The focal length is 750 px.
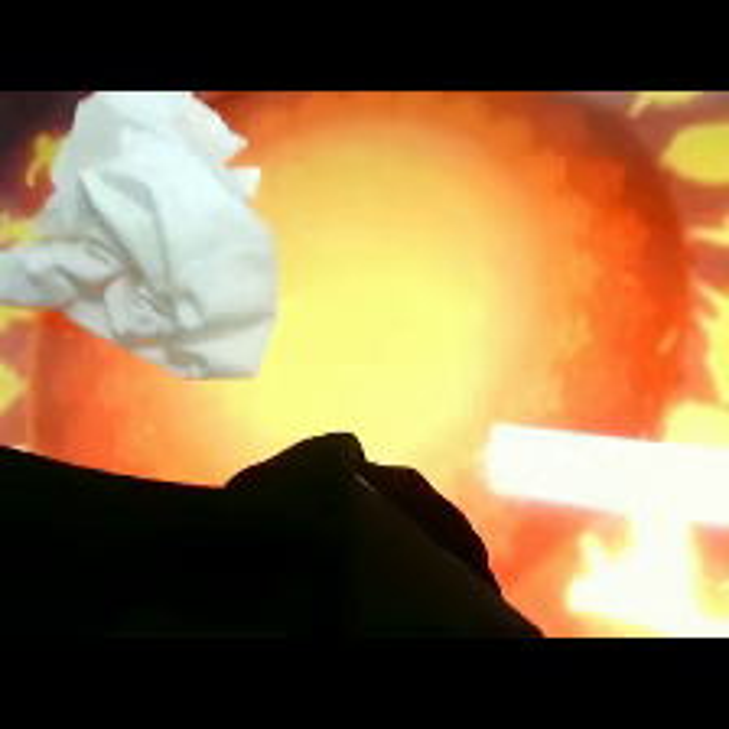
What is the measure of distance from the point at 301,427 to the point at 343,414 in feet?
0.135

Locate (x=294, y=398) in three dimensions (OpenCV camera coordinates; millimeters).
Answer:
(-20, -5, 706)

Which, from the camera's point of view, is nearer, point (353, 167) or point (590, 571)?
point (590, 571)

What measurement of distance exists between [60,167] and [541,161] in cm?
55.1

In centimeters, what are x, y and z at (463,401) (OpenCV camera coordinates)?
(13.1, -0.2, 66.3)

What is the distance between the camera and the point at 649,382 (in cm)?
62.9

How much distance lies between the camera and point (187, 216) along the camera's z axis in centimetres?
72.6

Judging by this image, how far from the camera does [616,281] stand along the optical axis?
2.229 ft

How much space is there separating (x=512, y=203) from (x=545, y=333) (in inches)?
6.28

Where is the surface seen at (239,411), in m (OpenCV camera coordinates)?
(-0.073, 0.008, 0.713)

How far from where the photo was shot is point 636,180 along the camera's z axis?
0.728m

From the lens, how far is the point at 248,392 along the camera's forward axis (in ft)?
2.361

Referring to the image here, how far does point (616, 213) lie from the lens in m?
0.715

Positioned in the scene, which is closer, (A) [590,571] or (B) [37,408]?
(A) [590,571]

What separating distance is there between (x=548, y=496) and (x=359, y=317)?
0.813 feet

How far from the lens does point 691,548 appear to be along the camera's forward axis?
562 mm

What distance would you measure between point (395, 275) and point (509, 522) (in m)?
0.273

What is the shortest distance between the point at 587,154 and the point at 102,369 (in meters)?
0.544

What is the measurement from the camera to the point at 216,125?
0.911 meters

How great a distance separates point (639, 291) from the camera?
2.195ft

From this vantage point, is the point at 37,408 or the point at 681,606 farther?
the point at 37,408
